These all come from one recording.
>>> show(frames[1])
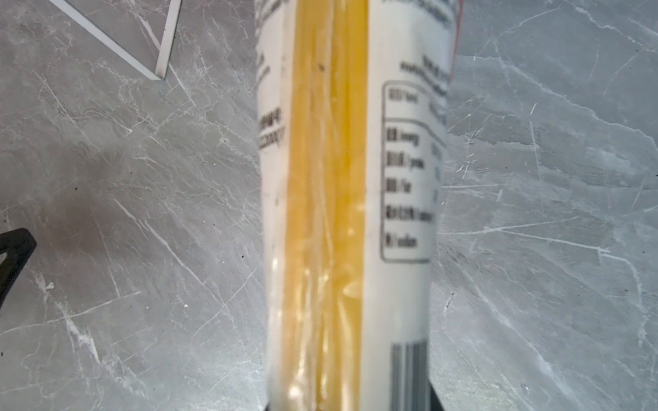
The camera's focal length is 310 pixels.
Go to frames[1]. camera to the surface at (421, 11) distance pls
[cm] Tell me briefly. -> Depth: 5.8 centimetres.
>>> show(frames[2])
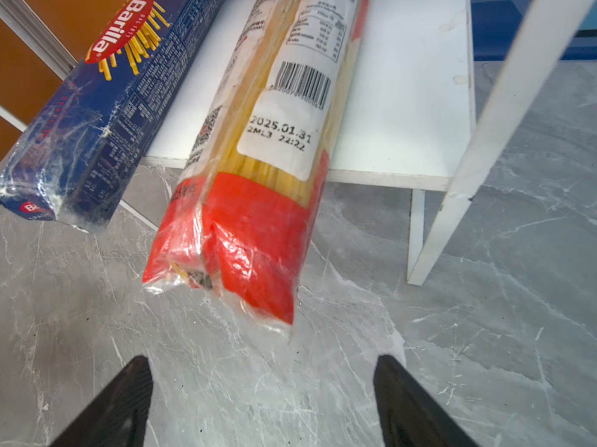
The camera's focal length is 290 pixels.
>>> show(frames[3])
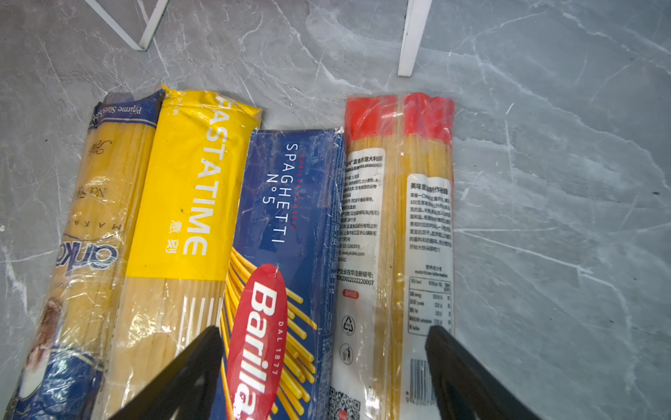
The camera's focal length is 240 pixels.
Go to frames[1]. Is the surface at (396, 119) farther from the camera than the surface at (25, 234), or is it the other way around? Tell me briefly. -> It's the surface at (25, 234).
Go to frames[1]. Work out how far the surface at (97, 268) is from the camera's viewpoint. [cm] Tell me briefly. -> The surface at (97, 268) sits about 32.1 centimetres away.
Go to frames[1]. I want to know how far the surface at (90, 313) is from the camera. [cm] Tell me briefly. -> 31.5 centimetres from the camera.
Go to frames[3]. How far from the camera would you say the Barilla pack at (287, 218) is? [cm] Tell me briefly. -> Maybe 15.5 centimetres.
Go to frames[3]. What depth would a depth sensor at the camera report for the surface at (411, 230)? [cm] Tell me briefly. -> About 15.1 centimetres from the camera.
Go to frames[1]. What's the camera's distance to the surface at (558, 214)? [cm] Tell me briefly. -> Approximately 24.7 centimetres.
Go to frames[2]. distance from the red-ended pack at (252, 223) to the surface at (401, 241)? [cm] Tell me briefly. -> approx 22.5 centimetres
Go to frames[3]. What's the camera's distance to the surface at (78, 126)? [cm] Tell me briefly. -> Looks like 24.3 centimetres.
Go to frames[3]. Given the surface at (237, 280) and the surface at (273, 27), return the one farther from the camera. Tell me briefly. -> The surface at (273, 27), by depth.
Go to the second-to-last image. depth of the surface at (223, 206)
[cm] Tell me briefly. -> 11.3 centimetres.
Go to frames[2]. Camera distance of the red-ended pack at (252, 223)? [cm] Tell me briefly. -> Roughly 11.3 centimetres.
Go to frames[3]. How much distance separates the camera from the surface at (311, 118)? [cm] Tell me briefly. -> 21.7 centimetres.
